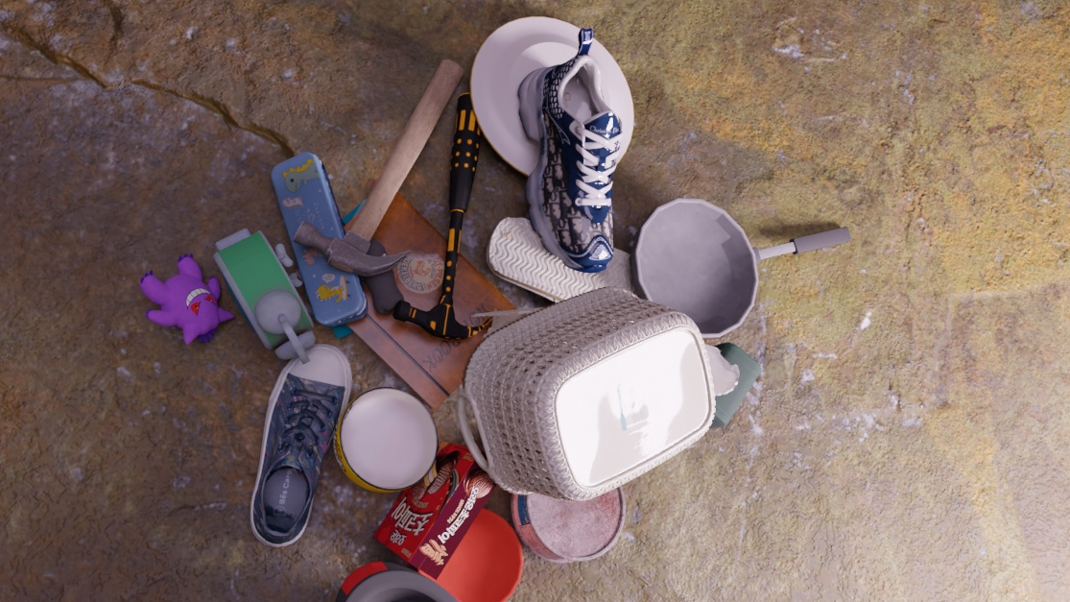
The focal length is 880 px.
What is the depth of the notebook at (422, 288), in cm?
106.3
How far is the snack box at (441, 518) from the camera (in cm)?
96.2
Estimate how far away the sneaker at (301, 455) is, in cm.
97.9
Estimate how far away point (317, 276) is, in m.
0.998
